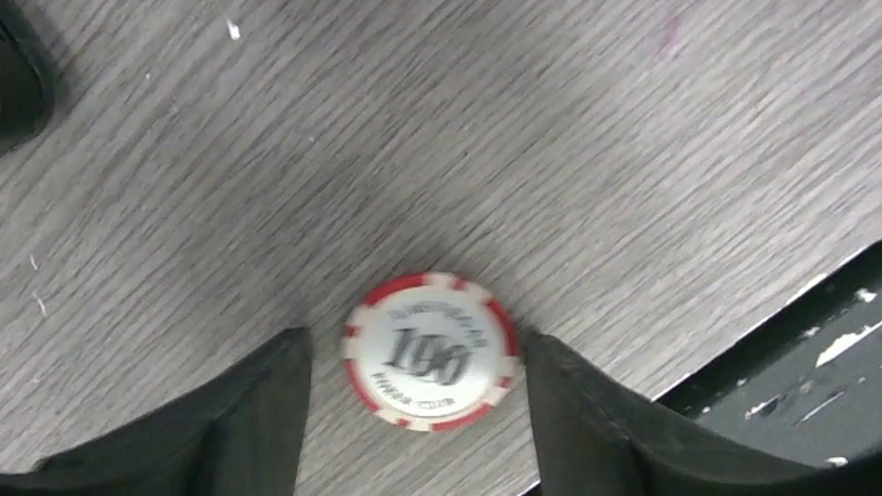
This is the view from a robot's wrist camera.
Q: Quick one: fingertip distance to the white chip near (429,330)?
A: 1.0 cm
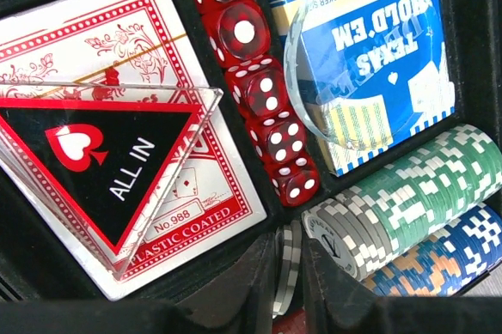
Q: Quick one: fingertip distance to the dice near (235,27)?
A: 8.2 cm
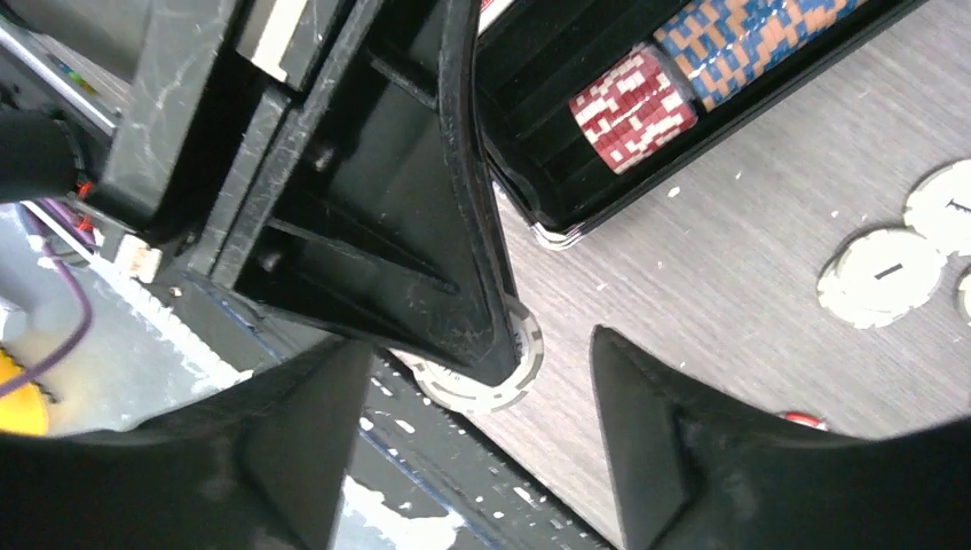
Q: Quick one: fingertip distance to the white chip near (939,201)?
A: 20.8 cm
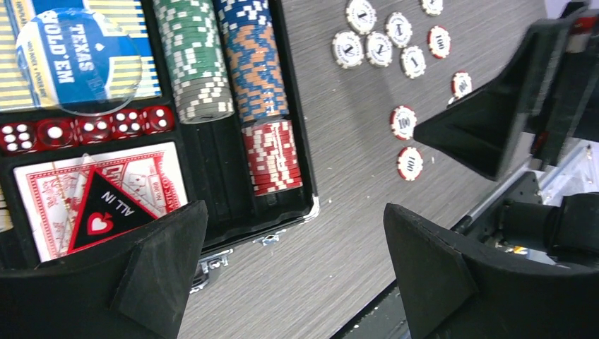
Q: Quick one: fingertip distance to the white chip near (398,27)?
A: 29.0 cm
